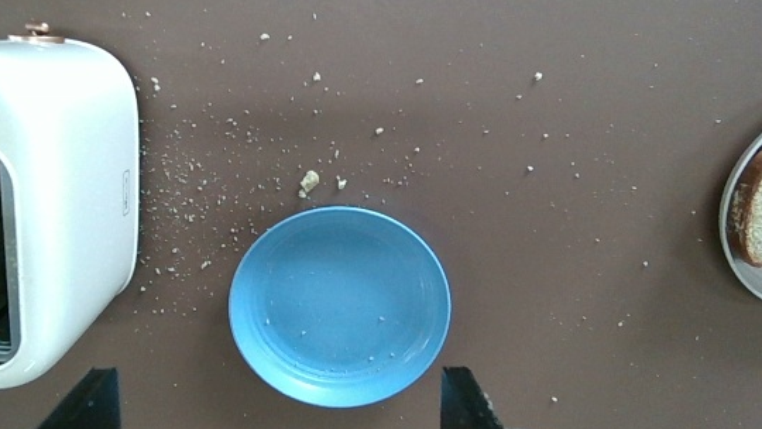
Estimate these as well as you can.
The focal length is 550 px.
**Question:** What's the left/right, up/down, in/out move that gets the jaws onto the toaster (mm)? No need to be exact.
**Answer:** left by 159 mm / up by 77 mm / forward by 155 mm

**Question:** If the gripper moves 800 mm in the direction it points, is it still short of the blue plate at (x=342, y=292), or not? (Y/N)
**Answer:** N

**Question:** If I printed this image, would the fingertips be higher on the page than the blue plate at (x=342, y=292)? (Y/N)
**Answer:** N

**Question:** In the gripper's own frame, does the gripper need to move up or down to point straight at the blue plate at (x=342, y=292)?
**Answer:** down

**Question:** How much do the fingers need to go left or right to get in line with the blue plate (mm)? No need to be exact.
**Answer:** right by 33 mm

